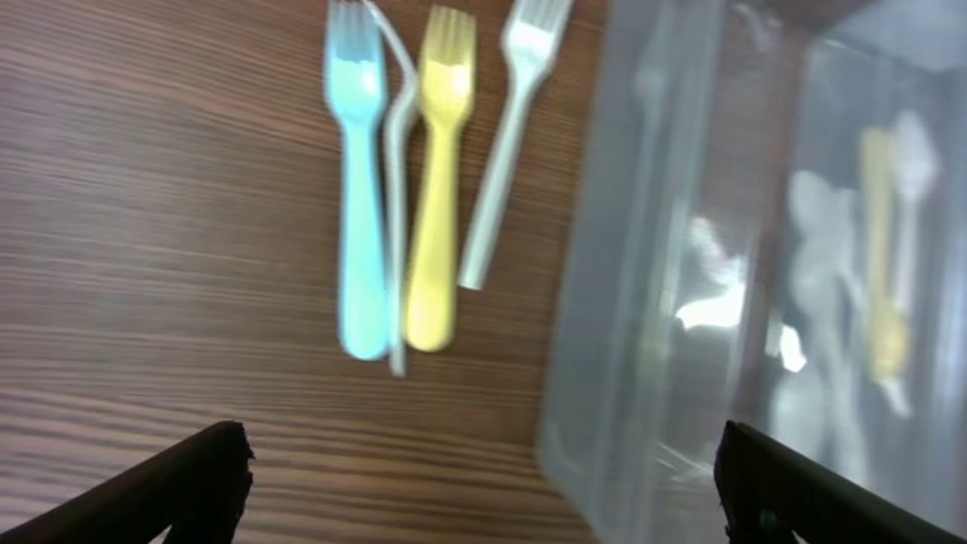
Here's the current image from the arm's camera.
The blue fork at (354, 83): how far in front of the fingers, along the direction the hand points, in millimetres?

Roughly 165 mm ahead of the tips.

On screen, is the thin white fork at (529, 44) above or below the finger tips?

The thin white fork at (529, 44) appears above the finger tips in the picture.

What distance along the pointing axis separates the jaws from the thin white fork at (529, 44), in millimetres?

About 204 mm along the axis.

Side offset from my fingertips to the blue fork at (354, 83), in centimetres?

Estimate: 6 cm left.

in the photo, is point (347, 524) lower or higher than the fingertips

Point (347, 524) is lower in the photo.

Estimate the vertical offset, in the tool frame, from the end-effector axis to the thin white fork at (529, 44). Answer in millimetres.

The gripper should go 67 mm up.

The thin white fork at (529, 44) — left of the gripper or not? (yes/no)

No

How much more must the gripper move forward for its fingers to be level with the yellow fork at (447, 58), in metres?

0.19 m forward.

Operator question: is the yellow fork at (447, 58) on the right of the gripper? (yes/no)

No

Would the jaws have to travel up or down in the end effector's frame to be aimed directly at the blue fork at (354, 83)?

Shift up.

